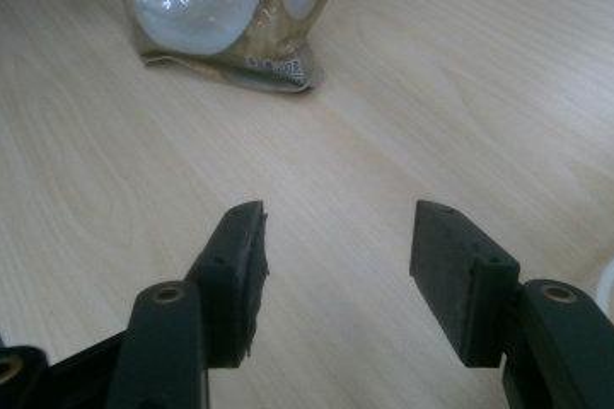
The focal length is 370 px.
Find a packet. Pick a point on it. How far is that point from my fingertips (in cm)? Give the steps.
Where the fingertips would meet: pixel (334, 225), depth ≈ 11.2 cm
Packet: pixel (236, 38), depth ≈ 21.8 cm
Forward = object depth - fingertip depth = 21.8 - 11.2 = 10.6 cm
Right of the fingertips ≈ -4.9 cm
Down from the fingertips ≈ -10.5 cm
Straight-line distance = √(forward² + right² + down²) = √(10.6² + (-4.9)² + (-10.5)²) = 15.7 cm
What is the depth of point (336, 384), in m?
0.142
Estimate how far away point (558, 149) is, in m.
0.187
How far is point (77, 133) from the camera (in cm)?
21.4
